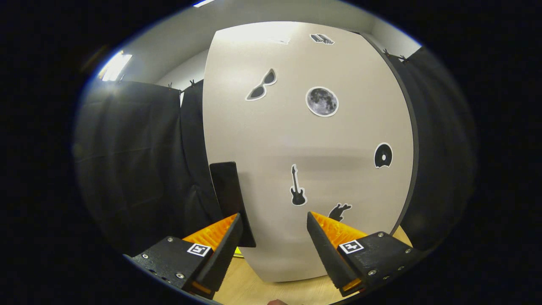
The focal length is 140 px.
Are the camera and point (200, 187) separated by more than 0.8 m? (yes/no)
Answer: Yes
